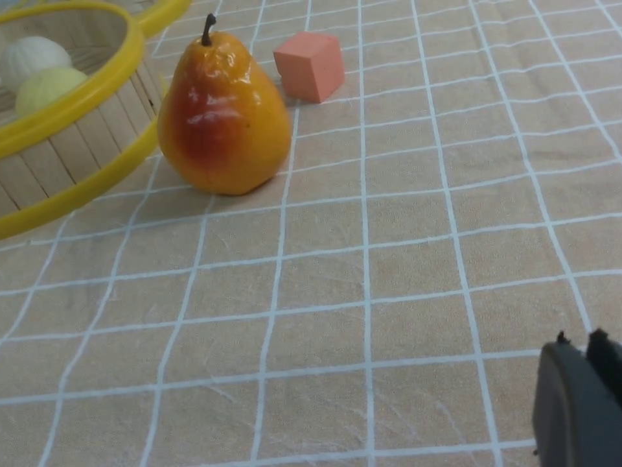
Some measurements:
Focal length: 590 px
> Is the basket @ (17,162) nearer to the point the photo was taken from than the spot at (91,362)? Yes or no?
no
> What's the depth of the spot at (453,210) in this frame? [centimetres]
Depth: 32.3 centimetres.
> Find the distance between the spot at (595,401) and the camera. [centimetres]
It's about 8.7 centimetres away.
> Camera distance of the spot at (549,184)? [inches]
Close to 12.6 inches.
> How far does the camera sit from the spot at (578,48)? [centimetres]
Looks like 41.5 centimetres.
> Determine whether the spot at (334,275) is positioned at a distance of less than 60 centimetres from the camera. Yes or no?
yes
